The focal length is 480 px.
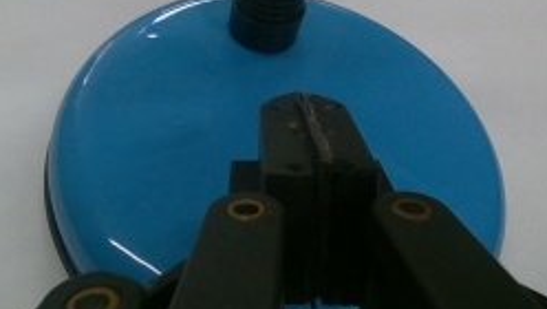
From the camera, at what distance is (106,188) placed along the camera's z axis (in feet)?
0.39

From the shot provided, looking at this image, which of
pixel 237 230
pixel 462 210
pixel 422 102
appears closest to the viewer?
pixel 237 230

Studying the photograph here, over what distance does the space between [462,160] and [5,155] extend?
0.14 m

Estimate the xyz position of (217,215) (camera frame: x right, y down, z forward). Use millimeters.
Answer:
(-8, 9, 71)

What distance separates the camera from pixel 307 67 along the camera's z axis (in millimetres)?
156

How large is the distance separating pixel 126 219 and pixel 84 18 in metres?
0.11

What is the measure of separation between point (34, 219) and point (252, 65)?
80mm

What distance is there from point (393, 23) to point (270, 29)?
9.3cm

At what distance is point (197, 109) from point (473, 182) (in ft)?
0.27

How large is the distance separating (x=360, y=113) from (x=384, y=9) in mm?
101

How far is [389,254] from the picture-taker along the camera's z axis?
68mm

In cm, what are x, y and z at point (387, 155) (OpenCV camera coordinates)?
(3.3, 0.0, 14.1)

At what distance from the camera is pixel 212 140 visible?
0.435 ft

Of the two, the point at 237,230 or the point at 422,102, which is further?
the point at 422,102

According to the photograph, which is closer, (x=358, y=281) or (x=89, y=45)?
(x=358, y=281)

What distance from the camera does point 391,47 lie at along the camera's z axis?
17.0cm

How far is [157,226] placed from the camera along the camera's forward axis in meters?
0.12

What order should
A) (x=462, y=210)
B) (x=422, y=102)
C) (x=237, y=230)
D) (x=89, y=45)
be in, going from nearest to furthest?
(x=237, y=230), (x=462, y=210), (x=422, y=102), (x=89, y=45)

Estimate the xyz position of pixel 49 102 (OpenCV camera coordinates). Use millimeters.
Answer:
(-77, -18, 159)

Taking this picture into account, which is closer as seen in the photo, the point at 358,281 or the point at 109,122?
the point at 358,281

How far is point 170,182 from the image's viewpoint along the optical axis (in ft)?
0.41

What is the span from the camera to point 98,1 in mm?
194

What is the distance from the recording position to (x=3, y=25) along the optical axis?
6.92 inches
